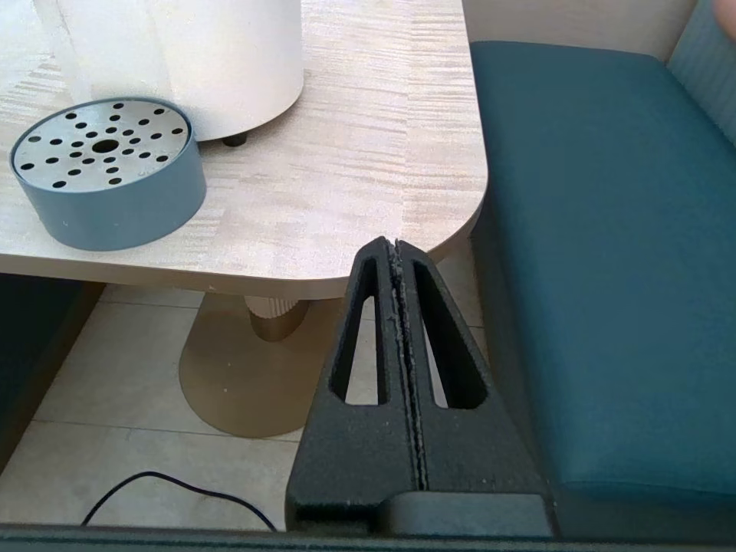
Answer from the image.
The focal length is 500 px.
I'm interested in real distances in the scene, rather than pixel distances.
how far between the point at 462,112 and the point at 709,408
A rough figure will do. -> 46 centimeters
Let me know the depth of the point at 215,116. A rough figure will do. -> 39 centimeters
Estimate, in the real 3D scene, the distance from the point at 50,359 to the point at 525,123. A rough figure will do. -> 112 centimeters
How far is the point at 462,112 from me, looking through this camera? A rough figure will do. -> 47 centimeters
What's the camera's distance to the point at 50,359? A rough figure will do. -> 102 centimeters
